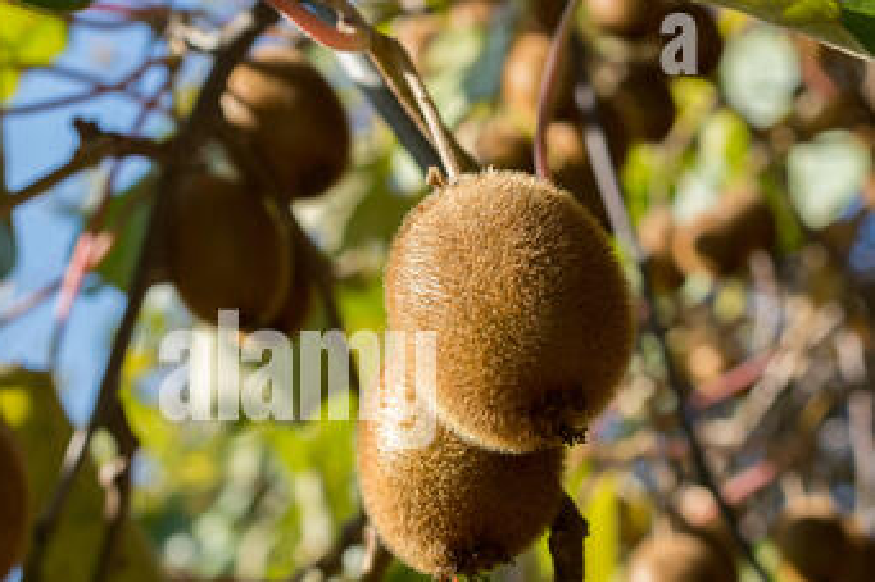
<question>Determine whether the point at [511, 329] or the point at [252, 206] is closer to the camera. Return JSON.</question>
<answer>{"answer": "point at [511, 329]"}</answer>
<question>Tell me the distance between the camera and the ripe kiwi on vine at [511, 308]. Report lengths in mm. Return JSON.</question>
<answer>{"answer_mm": 454}</answer>
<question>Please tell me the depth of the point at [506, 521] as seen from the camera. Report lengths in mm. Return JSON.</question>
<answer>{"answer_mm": 481}</answer>
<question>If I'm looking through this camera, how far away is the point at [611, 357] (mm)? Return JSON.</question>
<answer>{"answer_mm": 459}</answer>
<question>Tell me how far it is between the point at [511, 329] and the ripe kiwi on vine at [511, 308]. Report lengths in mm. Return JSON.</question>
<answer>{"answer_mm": 4}</answer>
